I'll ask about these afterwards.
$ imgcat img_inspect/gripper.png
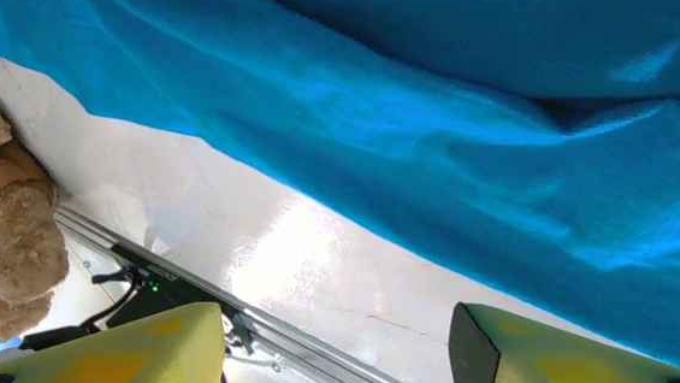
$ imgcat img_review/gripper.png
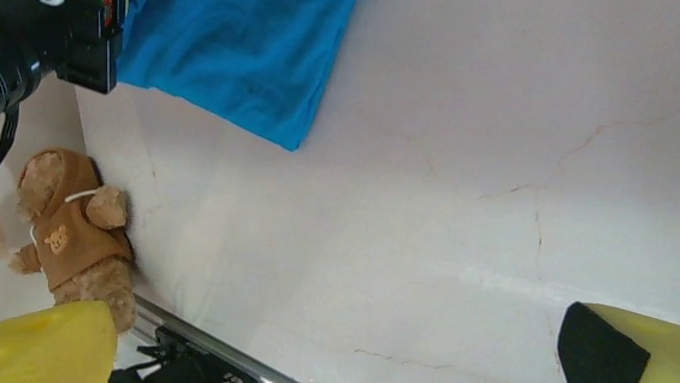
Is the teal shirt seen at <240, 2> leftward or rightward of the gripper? left
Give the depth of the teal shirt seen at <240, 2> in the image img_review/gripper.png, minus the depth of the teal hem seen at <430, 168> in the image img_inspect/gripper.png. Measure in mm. 187 millimeters
